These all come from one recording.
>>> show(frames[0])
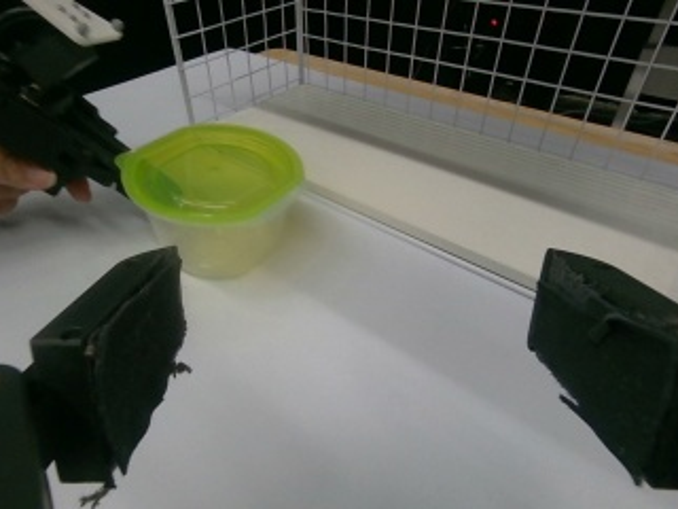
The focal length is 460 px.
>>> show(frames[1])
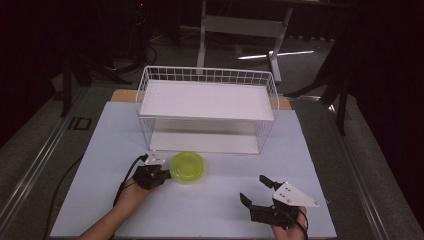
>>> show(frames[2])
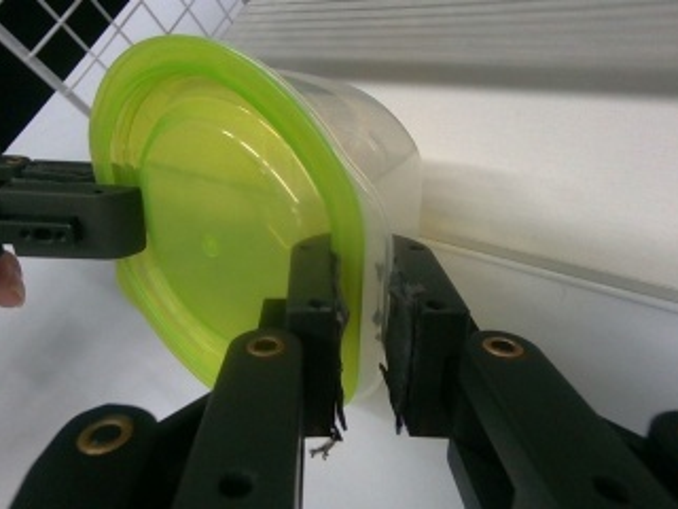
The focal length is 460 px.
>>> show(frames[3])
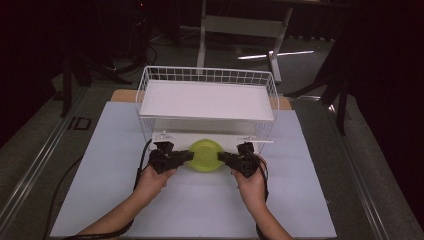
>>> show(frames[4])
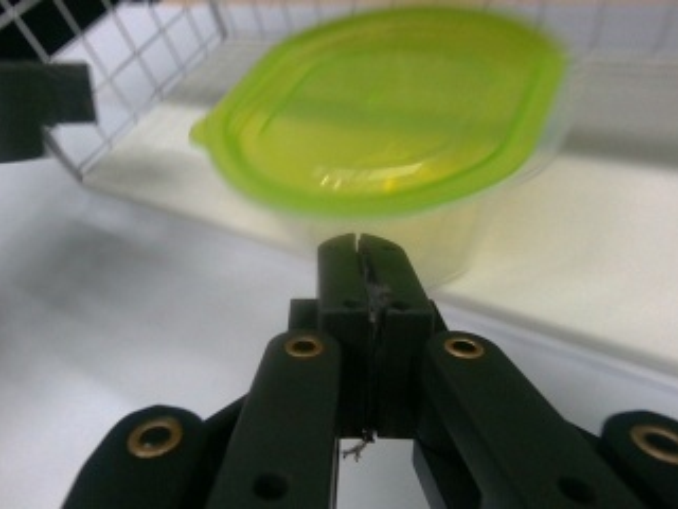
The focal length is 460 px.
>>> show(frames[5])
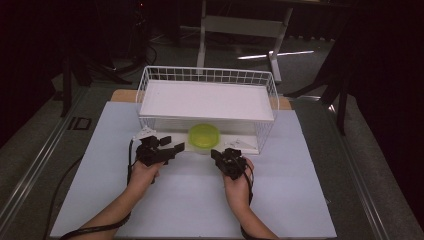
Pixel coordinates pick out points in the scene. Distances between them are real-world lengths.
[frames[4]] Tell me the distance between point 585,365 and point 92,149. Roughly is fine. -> Roughly 28 centimetres in a straight line.
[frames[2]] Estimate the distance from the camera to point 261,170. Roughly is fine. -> That's 12 centimetres.
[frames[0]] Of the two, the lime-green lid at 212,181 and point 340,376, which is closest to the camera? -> The closer one is point 340,376.
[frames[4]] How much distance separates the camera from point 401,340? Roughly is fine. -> The depth is 8 centimetres.
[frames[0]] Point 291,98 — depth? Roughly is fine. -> Approximately 48 centimetres.
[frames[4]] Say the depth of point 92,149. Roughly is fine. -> About 27 centimetres.
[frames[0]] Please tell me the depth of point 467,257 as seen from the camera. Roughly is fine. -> Depth: 30 centimetres.
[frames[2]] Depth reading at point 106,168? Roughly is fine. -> Roughly 15 centimetres.
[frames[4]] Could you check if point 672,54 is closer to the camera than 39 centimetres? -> yep
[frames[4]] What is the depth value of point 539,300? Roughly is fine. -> Looks like 16 centimetres.
